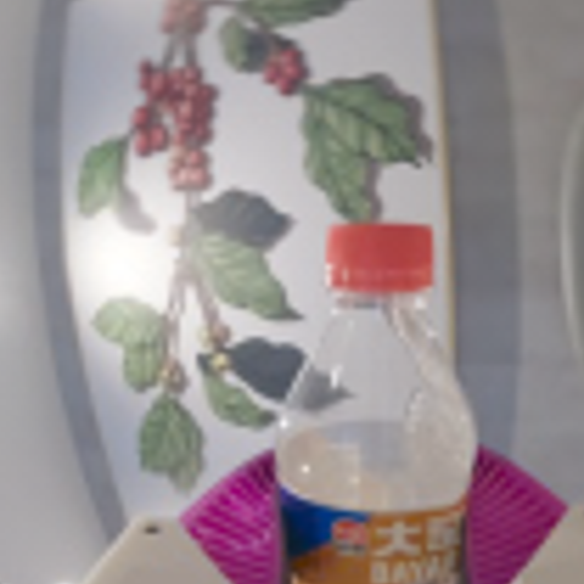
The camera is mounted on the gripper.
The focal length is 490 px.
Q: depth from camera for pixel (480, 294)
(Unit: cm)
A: around 113.0 cm
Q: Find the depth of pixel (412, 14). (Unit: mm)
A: around 1008 mm
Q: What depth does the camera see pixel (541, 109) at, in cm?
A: around 98.1 cm
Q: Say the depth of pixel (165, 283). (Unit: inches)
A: around 55.5 in
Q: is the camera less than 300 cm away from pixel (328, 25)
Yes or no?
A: yes
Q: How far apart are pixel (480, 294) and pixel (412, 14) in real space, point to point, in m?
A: around 0.706 m
